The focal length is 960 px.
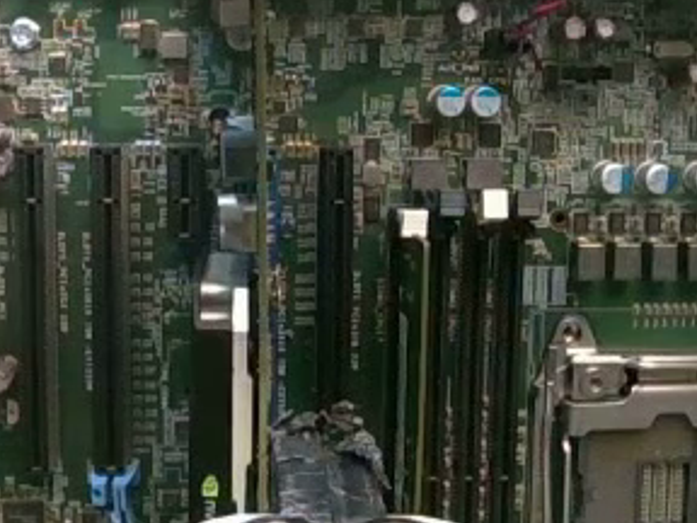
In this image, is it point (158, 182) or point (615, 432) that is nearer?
point (158, 182)

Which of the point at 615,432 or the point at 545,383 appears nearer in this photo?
the point at 545,383

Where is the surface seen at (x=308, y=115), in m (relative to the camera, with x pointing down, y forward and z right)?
(-0.040, 0.258, -0.011)

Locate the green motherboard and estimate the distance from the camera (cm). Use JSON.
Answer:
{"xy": [591, 129], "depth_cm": 26.6}

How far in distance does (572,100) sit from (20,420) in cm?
17.7

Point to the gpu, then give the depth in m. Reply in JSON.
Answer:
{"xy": [252, 204], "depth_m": 0.197}

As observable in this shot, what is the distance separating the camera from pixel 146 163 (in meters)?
0.256

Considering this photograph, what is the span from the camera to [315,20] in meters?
0.253

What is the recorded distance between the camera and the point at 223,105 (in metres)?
0.255

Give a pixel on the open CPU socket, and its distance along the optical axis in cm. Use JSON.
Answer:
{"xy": [666, 468], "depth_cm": 28.5}

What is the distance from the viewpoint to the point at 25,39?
0.245 m

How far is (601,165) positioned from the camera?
0.267 meters

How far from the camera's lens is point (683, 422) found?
0.283 m

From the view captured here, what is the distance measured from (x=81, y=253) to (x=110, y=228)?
13 mm

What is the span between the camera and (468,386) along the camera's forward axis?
0.274 metres

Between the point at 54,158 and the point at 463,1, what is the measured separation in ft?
0.385

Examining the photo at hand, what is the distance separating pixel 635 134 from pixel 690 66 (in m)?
0.024

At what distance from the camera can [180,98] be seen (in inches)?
9.98

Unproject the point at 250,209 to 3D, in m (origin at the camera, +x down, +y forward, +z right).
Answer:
(-0.011, 0.194, -0.020)
